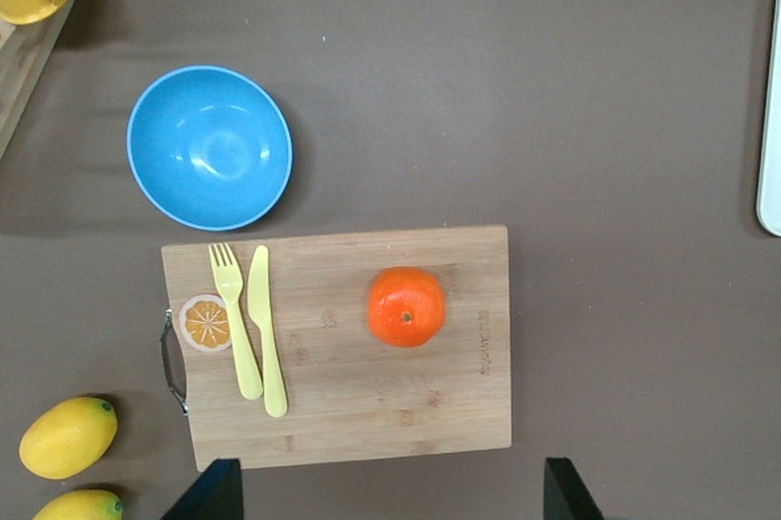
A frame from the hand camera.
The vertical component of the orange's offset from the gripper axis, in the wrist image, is 0.5 in up.
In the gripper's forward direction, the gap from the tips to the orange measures 11.2 in.
